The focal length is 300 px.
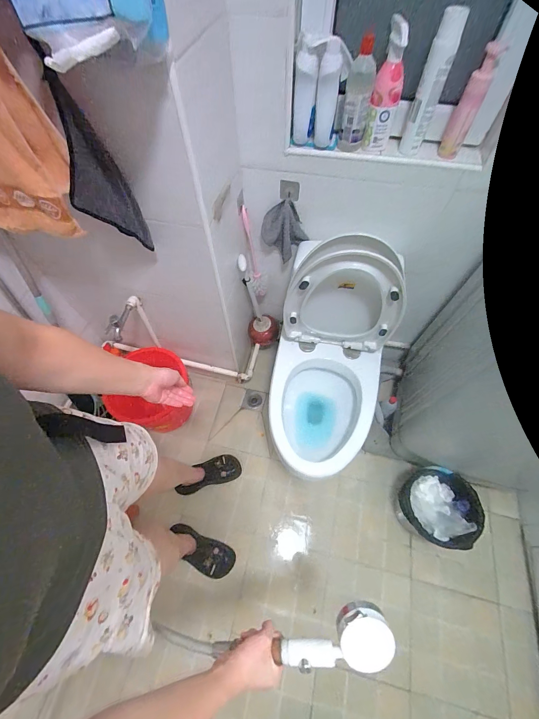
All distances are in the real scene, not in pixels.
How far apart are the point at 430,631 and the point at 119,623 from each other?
108.1 cm

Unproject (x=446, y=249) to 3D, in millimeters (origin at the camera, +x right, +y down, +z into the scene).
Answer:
(609, -377, 1030)

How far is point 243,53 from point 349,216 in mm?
509

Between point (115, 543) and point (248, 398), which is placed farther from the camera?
point (248, 398)

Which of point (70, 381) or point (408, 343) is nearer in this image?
point (70, 381)

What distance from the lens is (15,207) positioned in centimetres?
62.7

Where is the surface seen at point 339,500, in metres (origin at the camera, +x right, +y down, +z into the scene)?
(0.281, 0.566, 1.207)

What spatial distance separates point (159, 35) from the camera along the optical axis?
1.413 ft

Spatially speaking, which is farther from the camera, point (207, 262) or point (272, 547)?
point (272, 547)

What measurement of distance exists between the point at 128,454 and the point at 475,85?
3.638ft

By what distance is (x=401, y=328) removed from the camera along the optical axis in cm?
132.3

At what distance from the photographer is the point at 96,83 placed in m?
0.48

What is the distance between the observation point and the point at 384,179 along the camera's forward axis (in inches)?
34.47

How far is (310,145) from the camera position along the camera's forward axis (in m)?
0.85

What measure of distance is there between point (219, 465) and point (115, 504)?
0.77 meters

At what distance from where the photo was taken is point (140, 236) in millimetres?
712

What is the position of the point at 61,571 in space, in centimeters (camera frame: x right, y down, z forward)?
(-23.4, 23.7, 33.7)

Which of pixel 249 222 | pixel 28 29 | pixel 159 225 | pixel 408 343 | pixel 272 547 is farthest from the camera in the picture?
pixel 408 343

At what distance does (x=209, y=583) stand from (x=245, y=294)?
3.561 ft

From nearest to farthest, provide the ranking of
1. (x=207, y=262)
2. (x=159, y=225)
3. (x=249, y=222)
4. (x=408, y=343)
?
(x=159, y=225), (x=207, y=262), (x=249, y=222), (x=408, y=343)

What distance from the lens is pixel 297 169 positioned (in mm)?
885

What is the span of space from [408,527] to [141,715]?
1106 mm

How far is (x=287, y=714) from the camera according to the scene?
92.9cm
